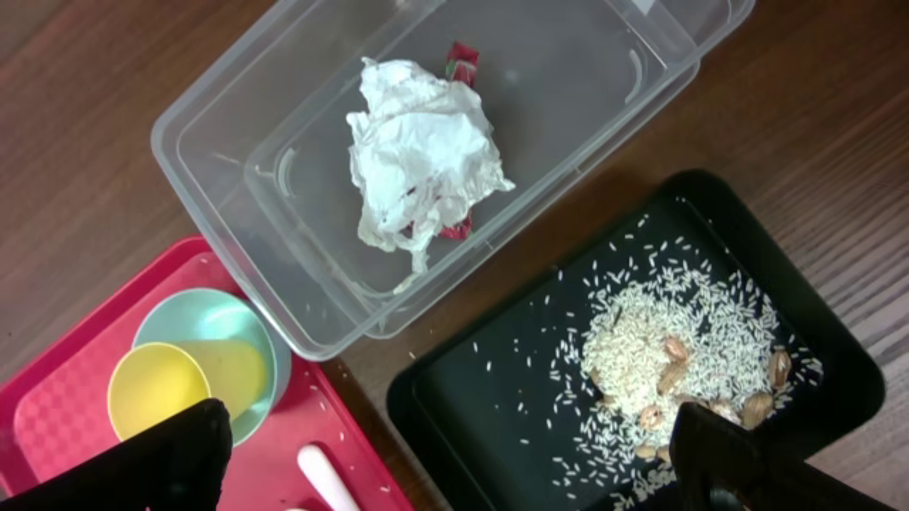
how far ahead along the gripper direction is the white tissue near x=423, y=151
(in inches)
9 in
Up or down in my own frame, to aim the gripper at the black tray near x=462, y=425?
down
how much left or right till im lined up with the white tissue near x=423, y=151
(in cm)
left: 2 cm
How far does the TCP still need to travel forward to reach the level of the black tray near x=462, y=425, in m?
0.19 m
